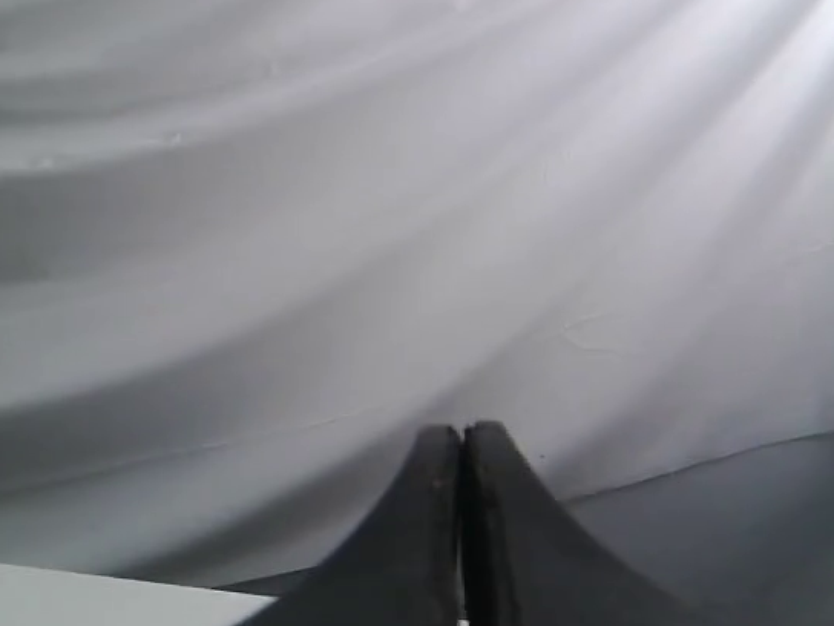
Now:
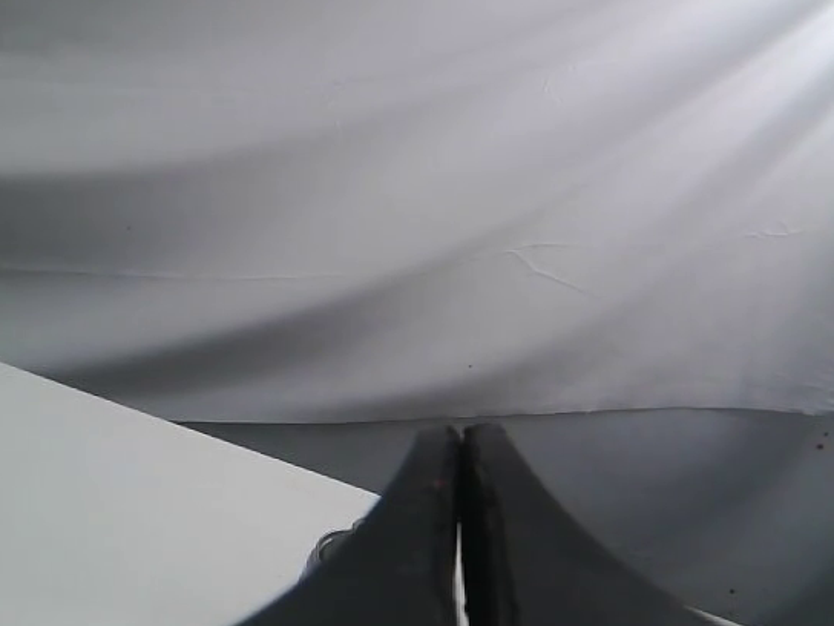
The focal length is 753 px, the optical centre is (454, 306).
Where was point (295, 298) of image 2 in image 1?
[355, 430]
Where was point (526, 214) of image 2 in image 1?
[557, 295]
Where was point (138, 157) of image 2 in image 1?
[183, 338]
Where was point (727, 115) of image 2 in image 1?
[732, 151]
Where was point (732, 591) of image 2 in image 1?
out of view
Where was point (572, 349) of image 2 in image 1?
[638, 413]
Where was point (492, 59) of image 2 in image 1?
[486, 161]
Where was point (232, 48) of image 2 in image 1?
[244, 217]
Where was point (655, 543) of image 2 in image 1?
[777, 587]
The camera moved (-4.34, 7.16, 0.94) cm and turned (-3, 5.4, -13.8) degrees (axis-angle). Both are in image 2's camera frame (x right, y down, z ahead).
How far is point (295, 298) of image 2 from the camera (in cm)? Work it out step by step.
In image 1: (355, 430)
Lens distortion: small
Corrected for the turn = (355, 430) rotated by (3, -5.4, 13.8) degrees = (261, 356)
Disparity in y = 356 − 298 = 58 px
Pixels from centre = 356 − 306 = 50 px
Depth = (focal length × move down − pixels from centre × move ahead) / disparity = (753 × 7.16 − 50 × 0.94) / 58 = (5391.48 − 47) / 58 = 5344.48 / 58 = 92.1 cm
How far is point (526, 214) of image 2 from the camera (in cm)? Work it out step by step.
In image 1: (557, 295)
Lens distortion: small
Corrected for the turn = (557, 295) rotated by (3, -5.4, 13.8) degrees = (491, 272)
Disparity in y = 272 − 214 = 58 px
Pixels from centre = 272 − 306 = -34 px
Depth = (focal length × move down − pixels from centre × move ahead) / disparity = (753 × 7.16 − (-34) × 0.94) / 58 = (5391.48 − (-31.96)) / 58 = 5423.44 / 58 = 93.5 cm
